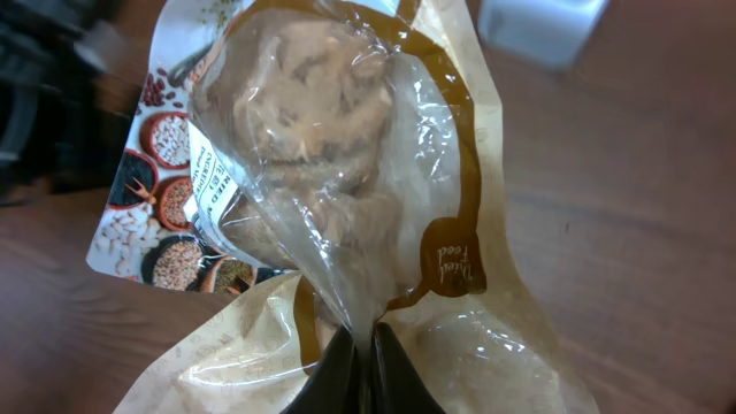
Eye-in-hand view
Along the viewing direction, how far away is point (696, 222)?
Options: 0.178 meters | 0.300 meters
0.300 meters
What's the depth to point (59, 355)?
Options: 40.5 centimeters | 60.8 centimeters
40.5 centimeters
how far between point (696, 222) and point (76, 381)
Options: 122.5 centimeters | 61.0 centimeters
61.0 centimeters
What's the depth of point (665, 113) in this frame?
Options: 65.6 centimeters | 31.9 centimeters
31.9 centimeters
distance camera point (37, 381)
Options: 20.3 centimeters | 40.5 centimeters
40.5 centimeters
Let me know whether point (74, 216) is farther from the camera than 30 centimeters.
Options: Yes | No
Yes
